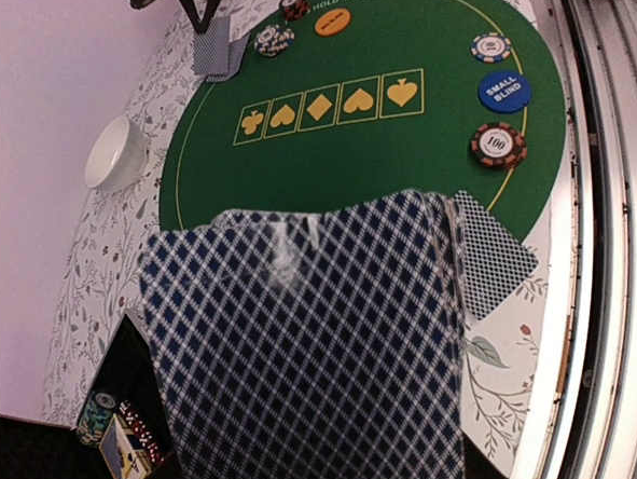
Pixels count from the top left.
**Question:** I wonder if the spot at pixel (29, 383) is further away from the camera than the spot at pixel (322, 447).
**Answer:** yes

